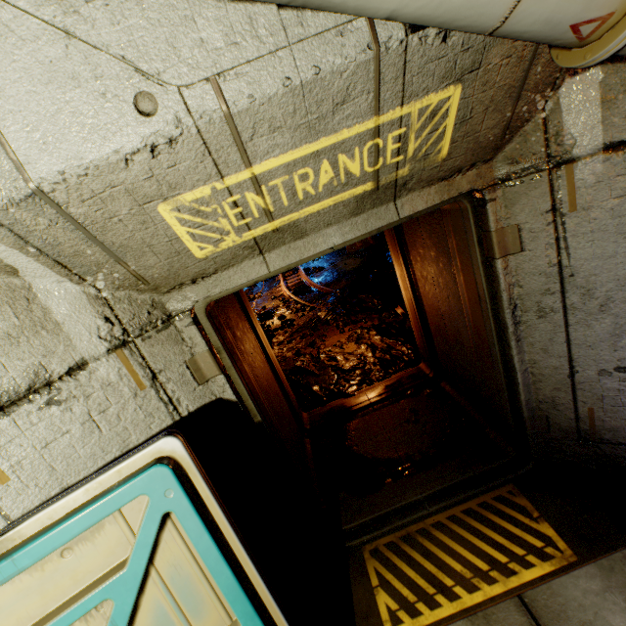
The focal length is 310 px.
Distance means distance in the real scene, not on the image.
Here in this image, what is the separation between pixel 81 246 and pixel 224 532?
1.51 metres

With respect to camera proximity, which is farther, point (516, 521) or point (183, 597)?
point (516, 521)

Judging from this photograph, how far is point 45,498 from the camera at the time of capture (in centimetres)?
150

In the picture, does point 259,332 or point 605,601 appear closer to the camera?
point 605,601

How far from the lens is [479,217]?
2076mm

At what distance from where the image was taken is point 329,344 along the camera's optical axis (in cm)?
606

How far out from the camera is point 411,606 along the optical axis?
2.20 metres

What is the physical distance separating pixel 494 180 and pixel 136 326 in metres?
2.29

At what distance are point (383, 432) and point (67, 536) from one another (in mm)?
3063

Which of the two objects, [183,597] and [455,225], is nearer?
[183,597]

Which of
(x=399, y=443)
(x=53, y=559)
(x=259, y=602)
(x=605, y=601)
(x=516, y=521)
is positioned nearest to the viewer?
(x=53, y=559)

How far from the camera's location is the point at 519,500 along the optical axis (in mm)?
2529

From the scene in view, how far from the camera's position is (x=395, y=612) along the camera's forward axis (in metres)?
2.21

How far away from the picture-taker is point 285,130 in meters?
1.30

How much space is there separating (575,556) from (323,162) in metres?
3.01

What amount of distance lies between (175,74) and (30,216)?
0.79m

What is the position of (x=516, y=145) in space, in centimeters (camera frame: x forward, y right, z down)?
(180, 117, -96)

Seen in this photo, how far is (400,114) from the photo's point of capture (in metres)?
1.42

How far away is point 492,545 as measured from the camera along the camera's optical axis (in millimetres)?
2342

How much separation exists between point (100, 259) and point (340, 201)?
1.25 m

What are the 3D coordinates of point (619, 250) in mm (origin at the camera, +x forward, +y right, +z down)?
(1812, 1776, -360)

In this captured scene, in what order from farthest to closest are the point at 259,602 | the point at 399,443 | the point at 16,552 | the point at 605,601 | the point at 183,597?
the point at 399,443, the point at 605,601, the point at 259,602, the point at 183,597, the point at 16,552

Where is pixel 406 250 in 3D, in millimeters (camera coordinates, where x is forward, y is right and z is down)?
(3537, 1056, -702)
